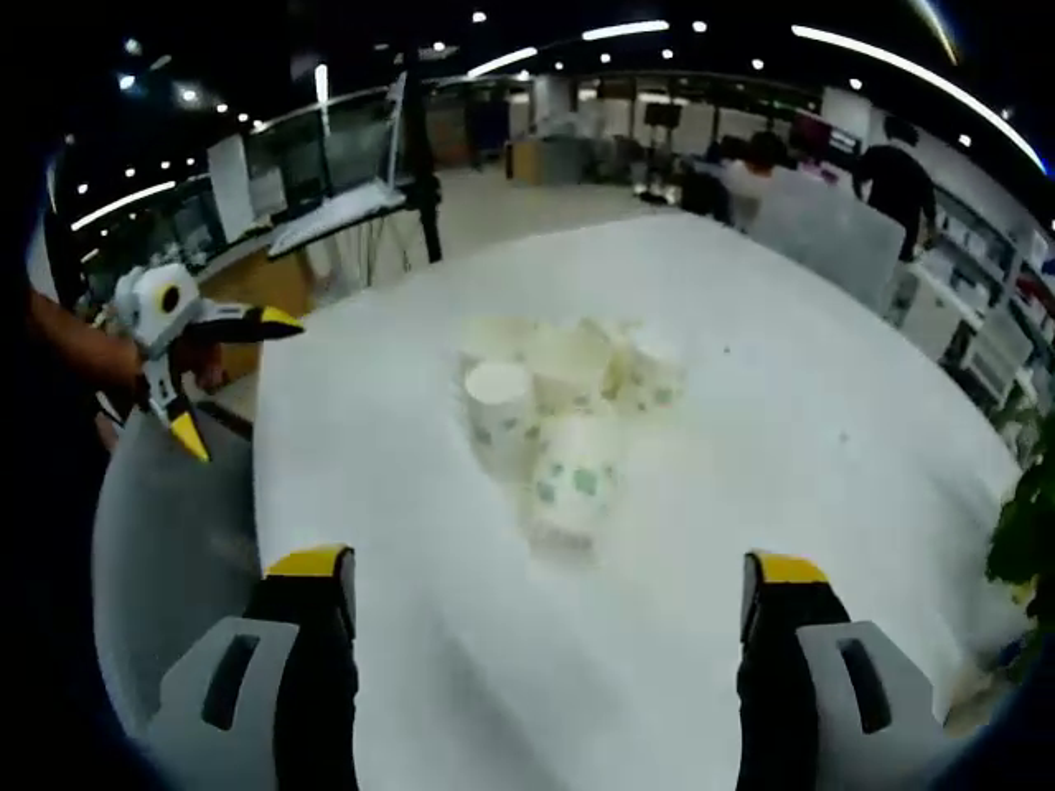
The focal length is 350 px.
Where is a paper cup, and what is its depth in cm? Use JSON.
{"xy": [500, 394], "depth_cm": 25.4}
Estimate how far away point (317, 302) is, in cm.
161.2
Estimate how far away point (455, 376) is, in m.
0.39
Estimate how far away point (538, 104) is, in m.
3.49
